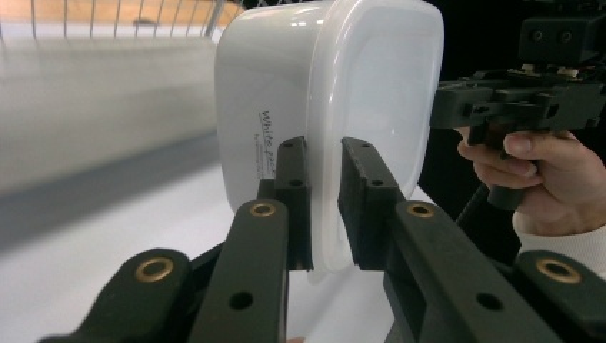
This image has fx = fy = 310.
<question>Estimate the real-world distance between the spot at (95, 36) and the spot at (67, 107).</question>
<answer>roughly 11.4 centimeters</answer>
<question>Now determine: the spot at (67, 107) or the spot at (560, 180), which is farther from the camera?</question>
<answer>I think the spot at (67, 107).</answer>
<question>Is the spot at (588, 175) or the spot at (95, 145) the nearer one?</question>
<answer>The spot at (588, 175) is nearer.</answer>
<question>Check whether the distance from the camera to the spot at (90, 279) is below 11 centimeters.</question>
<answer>no</answer>
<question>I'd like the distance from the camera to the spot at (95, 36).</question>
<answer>I'd estimate 34.2 centimeters.</answer>
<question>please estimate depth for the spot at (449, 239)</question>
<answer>6.5 centimeters.</answer>
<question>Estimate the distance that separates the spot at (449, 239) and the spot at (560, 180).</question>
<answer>23.1 centimeters or so.</answer>
